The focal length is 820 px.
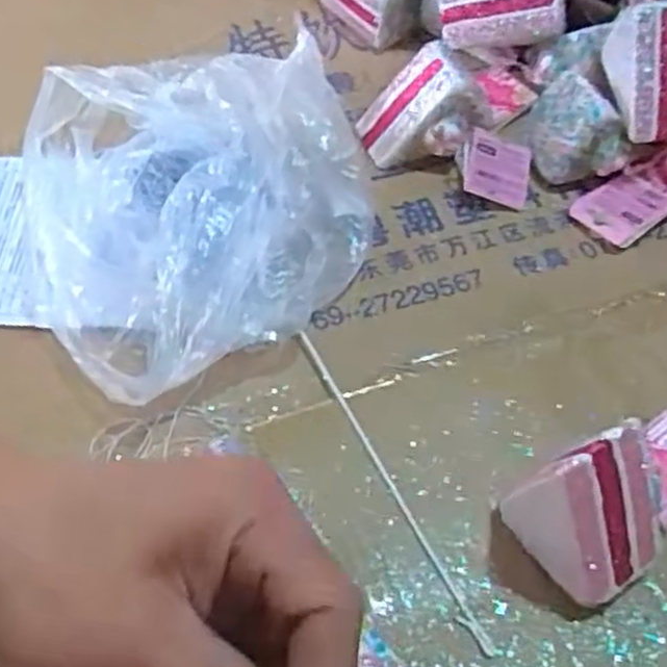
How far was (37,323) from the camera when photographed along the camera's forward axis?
49.5 cm

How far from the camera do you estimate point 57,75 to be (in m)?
0.565

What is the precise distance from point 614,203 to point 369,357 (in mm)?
209

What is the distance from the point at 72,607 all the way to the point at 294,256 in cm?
28.7

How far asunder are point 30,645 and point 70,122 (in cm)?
42.0

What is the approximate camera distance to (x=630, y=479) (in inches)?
14.76

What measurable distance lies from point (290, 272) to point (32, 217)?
0.612 feet

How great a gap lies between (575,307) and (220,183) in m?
0.234

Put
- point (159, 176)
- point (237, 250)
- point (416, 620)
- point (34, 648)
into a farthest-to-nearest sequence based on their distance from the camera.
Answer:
1. point (159, 176)
2. point (237, 250)
3. point (416, 620)
4. point (34, 648)

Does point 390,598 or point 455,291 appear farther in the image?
point 455,291

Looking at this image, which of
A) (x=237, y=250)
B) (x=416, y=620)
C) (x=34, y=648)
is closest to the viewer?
(x=34, y=648)

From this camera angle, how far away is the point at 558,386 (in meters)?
0.473

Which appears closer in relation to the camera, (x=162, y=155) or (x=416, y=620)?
(x=416, y=620)

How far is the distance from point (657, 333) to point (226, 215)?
26.8cm

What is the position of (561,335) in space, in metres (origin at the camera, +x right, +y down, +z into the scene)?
(0.138, 0.001, 0.498)

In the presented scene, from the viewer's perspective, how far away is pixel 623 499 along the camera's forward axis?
0.375m

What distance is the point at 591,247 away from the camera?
548 mm

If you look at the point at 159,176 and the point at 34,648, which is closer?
the point at 34,648

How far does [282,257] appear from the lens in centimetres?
47.6

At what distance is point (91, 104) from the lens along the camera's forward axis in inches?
21.87

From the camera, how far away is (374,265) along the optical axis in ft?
1.747

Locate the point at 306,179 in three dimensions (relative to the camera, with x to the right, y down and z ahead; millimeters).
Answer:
(-17, -96, 503)

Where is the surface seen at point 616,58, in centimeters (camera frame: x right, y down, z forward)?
(19.5, -18.9, 55.5)
